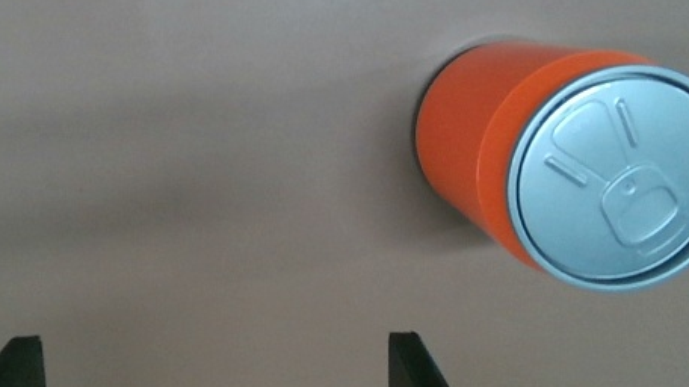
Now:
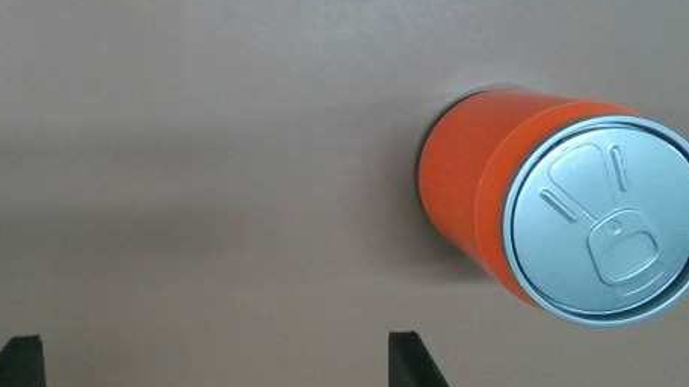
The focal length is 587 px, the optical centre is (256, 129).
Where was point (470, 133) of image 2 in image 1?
[464, 98]
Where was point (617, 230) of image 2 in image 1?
[631, 189]
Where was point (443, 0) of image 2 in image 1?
out of view
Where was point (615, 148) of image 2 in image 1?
[621, 102]
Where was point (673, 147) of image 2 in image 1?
[684, 92]
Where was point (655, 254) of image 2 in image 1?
[674, 209]
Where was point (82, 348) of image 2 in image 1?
[94, 362]
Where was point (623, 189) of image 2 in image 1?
[633, 145]
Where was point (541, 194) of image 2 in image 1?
[546, 161]
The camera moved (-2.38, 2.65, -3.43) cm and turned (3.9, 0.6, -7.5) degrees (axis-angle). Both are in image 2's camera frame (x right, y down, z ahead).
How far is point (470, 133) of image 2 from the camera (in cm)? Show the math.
Match in image 1: (464, 98)
Lens distortion: small
With the camera's turn undone = (464, 98) rotated by (-3.9, -0.6, 7.5) degrees = (457, 165)
Shift in y = 165 - 133 = 32 px
Pixels from centre = 165 - 129 = 36 px
Depth = (focal length · move down - pixels from centre · move ahead) / shift = (587 · 2.65 - 36 · (-3.43)) / 32 = (1555.55 - (-123.48)) / 32 = 1679.03 / 32 = 52.5 cm
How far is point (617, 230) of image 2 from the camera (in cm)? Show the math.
Match in image 1: (631, 189)
Lens distortion: small
With the camera's turn undone = (631, 189) rotated by (-3.9, -0.6, 7.5) degrees = (613, 278)
Shift in y = 278 - 230 = 48 px
Pixels from centre = 278 - 129 = 149 px
Depth = (focal length · move down - pixels from centre · move ahead) / shift = (587 · 2.65 - 149 · (-3.43)) / 48 = (1555.55 - (-511.07)) / 48 = 2066.62 / 48 = 43.1 cm
